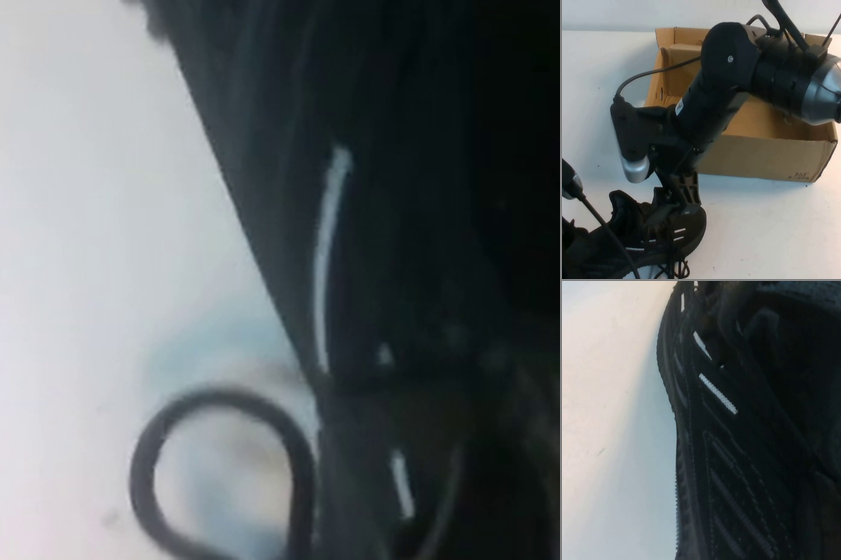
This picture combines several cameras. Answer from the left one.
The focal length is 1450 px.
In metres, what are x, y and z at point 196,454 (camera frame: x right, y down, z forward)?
(-0.016, 0.033, 0.274)

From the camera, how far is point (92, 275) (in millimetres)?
280

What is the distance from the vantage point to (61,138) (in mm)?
285

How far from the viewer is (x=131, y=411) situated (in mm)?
276

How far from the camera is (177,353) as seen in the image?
276 millimetres

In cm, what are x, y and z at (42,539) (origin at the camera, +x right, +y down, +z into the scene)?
(-4.4, 4.8, 27.5)

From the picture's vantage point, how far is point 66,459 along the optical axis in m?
0.276

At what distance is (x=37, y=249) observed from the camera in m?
0.282

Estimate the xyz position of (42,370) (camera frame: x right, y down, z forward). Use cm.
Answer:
(-4.5, 1.7, 27.9)

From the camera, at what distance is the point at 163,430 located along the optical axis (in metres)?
0.275

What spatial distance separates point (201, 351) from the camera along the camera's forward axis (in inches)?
10.86

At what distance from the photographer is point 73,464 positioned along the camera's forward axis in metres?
0.276
